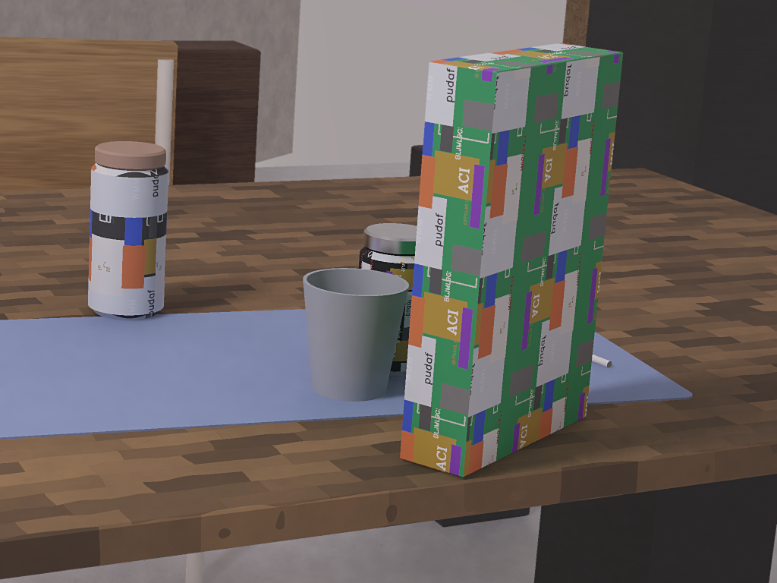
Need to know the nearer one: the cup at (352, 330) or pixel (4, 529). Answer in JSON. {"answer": "pixel (4, 529)"}
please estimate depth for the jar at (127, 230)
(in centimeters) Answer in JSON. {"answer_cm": 159}
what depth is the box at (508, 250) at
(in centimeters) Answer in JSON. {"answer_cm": 128}
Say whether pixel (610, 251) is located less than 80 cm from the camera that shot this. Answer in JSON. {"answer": false}
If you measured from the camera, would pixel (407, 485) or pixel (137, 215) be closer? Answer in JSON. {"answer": "pixel (407, 485)"}
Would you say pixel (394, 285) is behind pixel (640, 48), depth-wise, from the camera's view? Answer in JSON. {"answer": false}
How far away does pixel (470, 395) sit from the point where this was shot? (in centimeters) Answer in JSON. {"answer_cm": 127}
